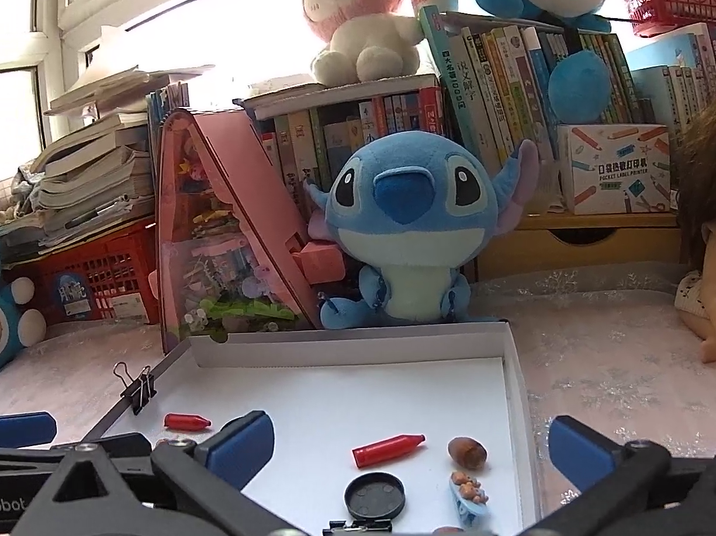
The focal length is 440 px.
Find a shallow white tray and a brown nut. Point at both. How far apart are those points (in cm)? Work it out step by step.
Shallow white tray: at (362, 351), depth: about 35.8 cm
Brown nut: at (467, 452), depth: about 23.9 cm
Gap across the image: about 8.7 cm
Depth gap = 35.8 - 23.9 = 11.9 cm
Straight-line distance = sqrt(gap across the image^2 + depth gap^2) = sqrt(8.7^2 + 11.9^2) = 14.7 cm
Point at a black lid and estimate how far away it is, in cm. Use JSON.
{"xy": [375, 496], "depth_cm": 22.5}
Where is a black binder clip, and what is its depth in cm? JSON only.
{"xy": [138, 389], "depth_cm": 29.8}
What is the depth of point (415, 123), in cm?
43.4
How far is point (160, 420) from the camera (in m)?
0.307
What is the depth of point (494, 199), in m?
0.355
